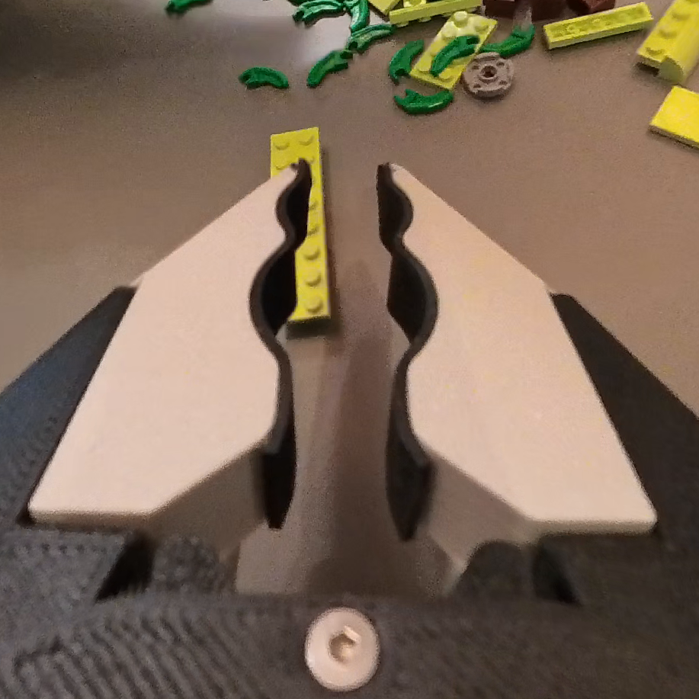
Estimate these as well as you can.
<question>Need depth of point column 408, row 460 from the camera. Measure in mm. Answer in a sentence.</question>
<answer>From the viewpoint of this photo, point column 408, row 460 is 77 millimeters away.</answer>
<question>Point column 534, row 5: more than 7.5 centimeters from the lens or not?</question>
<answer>yes</answer>
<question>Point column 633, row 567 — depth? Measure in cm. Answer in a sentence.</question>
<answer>In camera coordinates, point column 633, row 567 has a depth of 6.5 centimeters.</answer>
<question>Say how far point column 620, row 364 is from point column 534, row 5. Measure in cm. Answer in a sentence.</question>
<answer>The straight-line distance between point column 620, row 364 and point column 534, row 5 is 15.6 centimeters.</answer>
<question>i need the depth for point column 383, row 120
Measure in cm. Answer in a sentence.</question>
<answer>From where the picture was taken, point column 383, row 120 is about 19.3 centimeters away.</answer>
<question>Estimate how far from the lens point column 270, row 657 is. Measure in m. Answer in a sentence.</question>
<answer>Relative to the camera, point column 270, row 657 sits at a depth of 0.056 meters.</answer>
